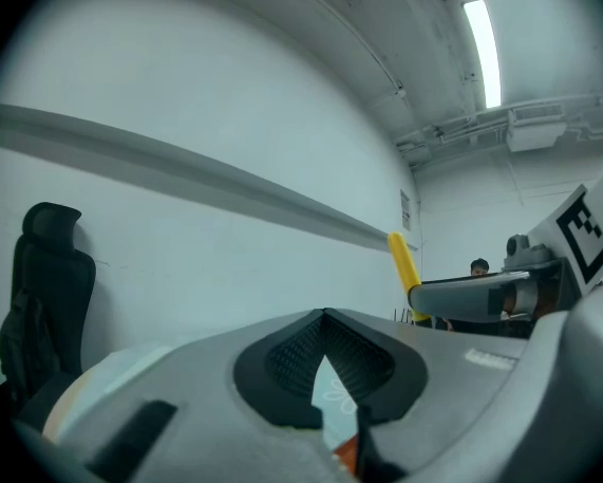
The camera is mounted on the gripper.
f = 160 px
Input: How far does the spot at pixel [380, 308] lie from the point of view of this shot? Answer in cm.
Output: 165.6 centimetres.
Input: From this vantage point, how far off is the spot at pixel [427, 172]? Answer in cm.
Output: 231.7 centimetres.
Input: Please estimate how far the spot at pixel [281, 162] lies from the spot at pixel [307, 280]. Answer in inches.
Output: 29.3 inches.
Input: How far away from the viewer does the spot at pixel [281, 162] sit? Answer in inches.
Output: 31.0 inches.
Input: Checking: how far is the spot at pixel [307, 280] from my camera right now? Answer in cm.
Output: 104.7 centimetres.
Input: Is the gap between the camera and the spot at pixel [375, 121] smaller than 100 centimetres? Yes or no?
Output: No.
